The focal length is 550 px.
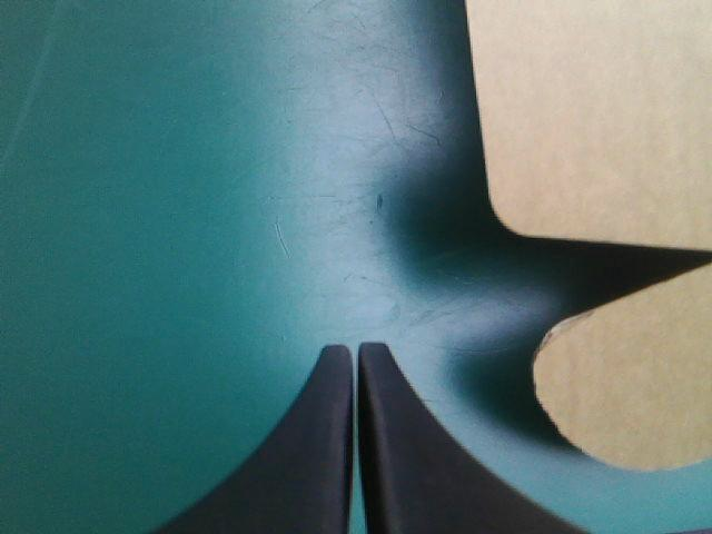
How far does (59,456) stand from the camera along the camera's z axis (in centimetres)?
23.8

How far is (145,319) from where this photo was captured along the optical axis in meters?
0.256

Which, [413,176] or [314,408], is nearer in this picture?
[314,408]

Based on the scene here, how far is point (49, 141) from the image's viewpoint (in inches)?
10.81

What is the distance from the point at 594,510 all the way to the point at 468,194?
157 millimetres

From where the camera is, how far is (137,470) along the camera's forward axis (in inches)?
9.42

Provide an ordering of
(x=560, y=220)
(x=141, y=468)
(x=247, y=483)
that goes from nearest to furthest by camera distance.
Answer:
(x=247, y=483) → (x=560, y=220) → (x=141, y=468)

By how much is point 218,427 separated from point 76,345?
7.4 centimetres

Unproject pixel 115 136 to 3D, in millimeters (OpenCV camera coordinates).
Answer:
(-118, -52, 278)

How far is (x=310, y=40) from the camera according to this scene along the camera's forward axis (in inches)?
11.85

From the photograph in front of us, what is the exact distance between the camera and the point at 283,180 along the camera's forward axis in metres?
0.278

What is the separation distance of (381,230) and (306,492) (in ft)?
0.699

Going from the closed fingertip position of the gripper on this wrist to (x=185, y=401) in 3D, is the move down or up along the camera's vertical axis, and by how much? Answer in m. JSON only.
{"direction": "down", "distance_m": 0.041}

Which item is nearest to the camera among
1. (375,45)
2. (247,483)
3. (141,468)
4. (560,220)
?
(247,483)

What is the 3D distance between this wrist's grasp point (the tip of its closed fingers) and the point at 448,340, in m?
0.152

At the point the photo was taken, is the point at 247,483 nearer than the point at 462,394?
Yes

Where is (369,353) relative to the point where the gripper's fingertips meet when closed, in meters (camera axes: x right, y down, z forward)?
(0.002, -0.009, -0.010)

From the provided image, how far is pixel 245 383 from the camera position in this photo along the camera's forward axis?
25.2 cm

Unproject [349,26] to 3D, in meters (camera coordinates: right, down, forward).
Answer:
(-0.001, -0.118, 0.305)

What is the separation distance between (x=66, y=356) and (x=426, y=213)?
181mm

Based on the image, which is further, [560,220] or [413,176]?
[413,176]

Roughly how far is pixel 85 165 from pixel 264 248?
97 millimetres

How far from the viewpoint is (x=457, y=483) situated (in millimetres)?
68

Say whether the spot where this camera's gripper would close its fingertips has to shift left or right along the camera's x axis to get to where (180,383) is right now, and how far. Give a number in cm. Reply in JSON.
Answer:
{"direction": "left", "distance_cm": 7.9}

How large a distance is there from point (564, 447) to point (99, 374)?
0.703ft

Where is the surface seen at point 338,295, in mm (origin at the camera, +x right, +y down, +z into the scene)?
(-6, 27, 265)

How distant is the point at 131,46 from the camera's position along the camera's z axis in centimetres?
29.2
